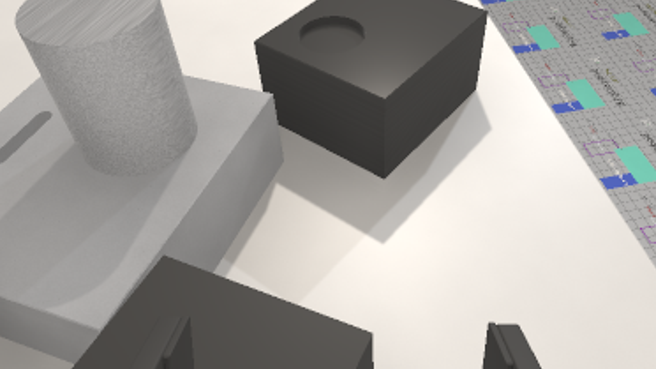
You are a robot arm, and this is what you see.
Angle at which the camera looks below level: 45°
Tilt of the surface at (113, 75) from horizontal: 90°
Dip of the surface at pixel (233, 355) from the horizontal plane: 0°
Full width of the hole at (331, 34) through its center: 3.0 cm
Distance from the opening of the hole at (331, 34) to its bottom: 0.4 cm
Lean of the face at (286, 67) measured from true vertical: 1°
